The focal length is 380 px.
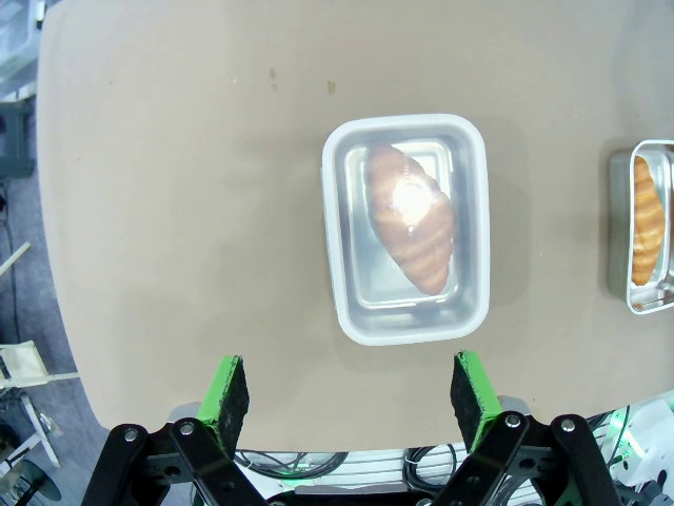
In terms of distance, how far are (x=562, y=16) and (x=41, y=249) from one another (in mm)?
1812

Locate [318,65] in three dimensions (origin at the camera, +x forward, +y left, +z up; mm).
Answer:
(333, 17, 183)

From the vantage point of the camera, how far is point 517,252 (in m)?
0.364

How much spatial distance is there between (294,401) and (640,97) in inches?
21.37

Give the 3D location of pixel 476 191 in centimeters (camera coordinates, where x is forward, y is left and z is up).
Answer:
(30.3, -11.7, 5.6)

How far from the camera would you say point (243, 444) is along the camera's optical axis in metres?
0.437

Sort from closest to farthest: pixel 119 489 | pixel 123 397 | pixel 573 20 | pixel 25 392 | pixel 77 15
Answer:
1. pixel 119 489
2. pixel 573 20
3. pixel 77 15
4. pixel 123 397
5. pixel 25 392

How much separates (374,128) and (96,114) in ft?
1.028

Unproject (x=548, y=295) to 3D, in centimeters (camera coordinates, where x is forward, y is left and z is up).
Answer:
(37.3, -23.1, -4.1)

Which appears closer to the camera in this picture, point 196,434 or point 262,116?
point 196,434

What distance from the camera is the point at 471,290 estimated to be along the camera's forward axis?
13.65 inches

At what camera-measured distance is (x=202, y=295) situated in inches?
15.46

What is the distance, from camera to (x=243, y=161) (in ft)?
1.176

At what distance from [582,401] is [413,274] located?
31.1 cm

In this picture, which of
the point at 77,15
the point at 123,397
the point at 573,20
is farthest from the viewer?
the point at 123,397

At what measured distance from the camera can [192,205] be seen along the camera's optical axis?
371 millimetres

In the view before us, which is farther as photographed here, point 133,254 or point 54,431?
point 54,431

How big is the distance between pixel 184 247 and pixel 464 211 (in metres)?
0.282

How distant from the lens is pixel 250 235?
37.5cm

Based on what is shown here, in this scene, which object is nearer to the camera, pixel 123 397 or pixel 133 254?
pixel 133 254

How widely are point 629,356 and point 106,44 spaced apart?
749 mm

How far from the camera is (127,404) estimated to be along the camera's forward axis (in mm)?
437

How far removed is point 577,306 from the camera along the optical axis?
14.75 inches
